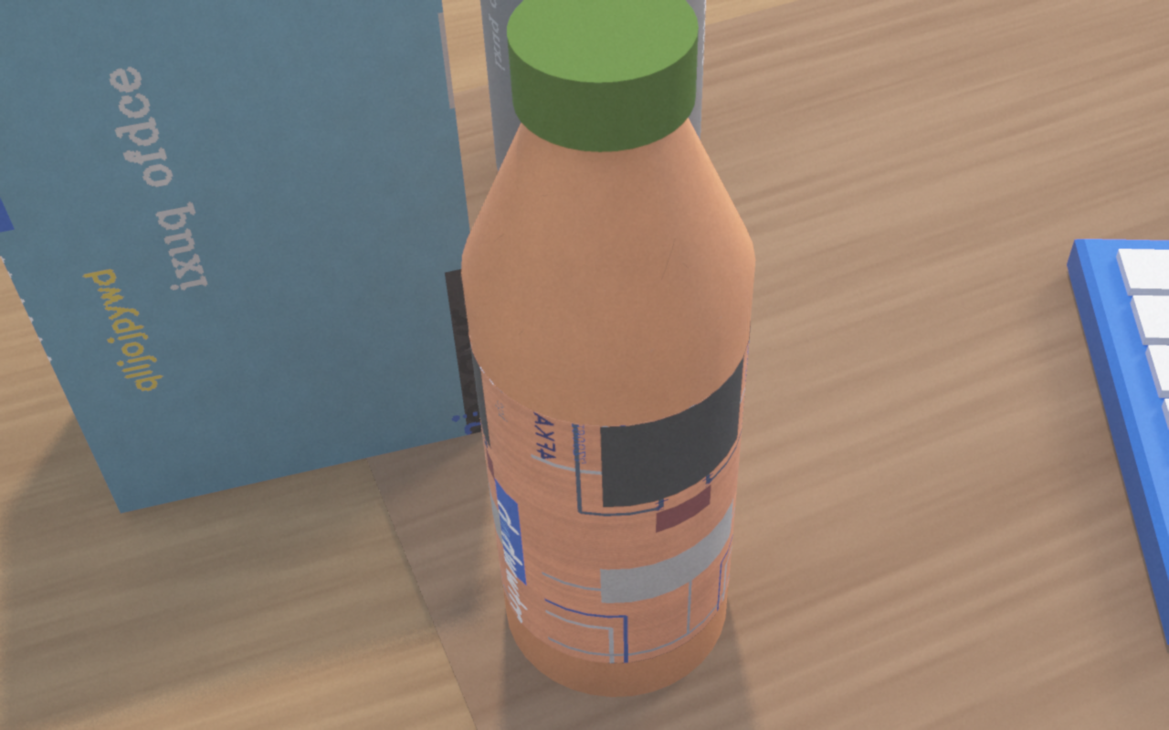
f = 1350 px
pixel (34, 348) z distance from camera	394 mm.
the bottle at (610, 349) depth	227 mm.
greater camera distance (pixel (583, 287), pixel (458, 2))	Pixel (458, 2).
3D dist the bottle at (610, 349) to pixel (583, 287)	12 mm.
